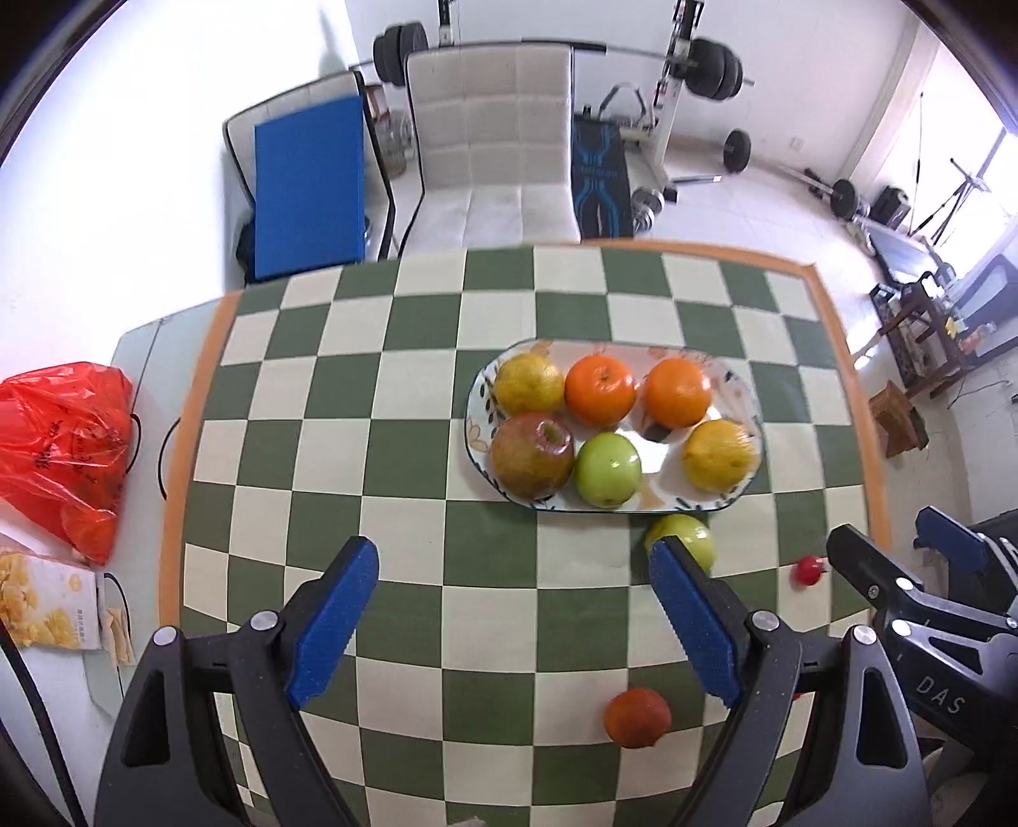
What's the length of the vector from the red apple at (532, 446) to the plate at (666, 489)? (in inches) 5.2 inches
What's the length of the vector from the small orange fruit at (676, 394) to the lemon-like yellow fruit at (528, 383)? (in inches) 4.9 inches
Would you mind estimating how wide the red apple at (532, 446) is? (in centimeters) 6.4 centimeters
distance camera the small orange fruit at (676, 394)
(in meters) 0.304 meters
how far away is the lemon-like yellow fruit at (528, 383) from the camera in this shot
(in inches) 11.8 inches
